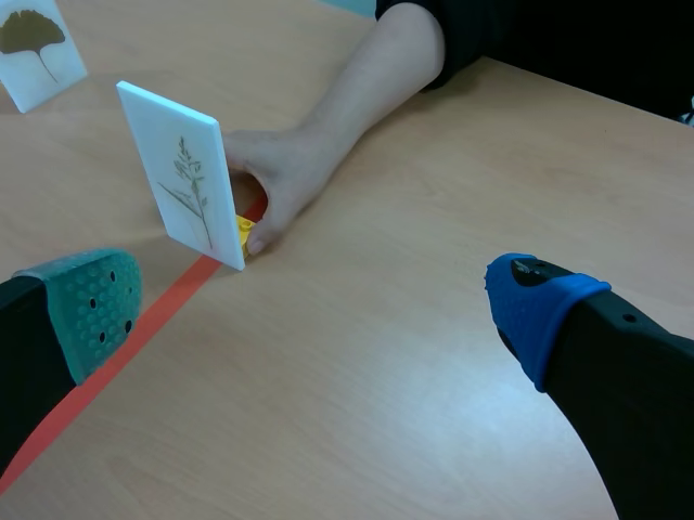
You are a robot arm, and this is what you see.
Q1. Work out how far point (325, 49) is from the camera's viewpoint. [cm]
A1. 57 centimeters

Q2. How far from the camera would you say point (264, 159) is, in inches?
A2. 14 inches

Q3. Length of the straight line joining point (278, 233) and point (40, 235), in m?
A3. 0.21 meters

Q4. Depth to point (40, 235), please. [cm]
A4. 36 centimeters

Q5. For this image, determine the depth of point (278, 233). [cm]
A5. 36 centimeters

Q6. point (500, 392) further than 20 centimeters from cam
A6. yes

